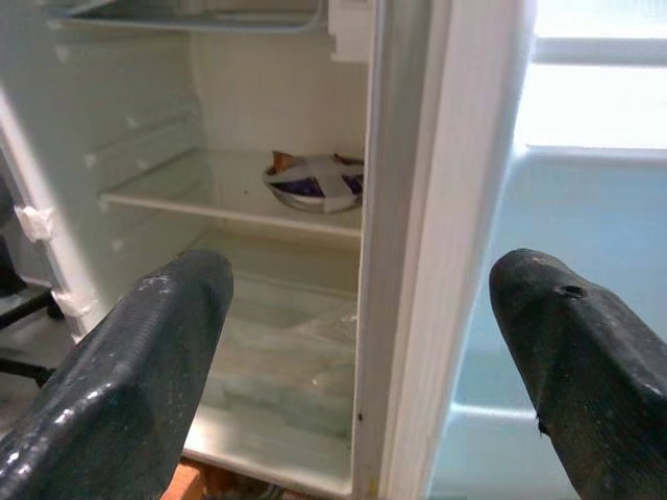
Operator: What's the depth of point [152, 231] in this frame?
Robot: The camera depth at point [152, 231] is 678 millimeters.
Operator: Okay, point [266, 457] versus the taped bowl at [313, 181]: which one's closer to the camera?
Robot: Checking point [266, 457] against the taped bowl at [313, 181], the one with less depth is the taped bowl at [313, 181].
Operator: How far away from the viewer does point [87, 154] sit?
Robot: Point [87, 154] is at a depth of 540 millimeters.
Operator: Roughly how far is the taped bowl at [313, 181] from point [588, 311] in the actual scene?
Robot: The actual distance between the taped bowl at [313, 181] and point [588, 311] is close to 479 millimeters.
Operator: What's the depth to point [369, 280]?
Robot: Seen from the camera, point [369, 280] lies at a depth of 358 millimeters.
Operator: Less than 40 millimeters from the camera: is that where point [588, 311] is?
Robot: No
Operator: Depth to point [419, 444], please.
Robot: The range from the camera to point [419, 444] is 342 millimeters.
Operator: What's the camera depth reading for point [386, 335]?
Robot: Point [386, 335] lies at roughly 379 millimeters from the camera.
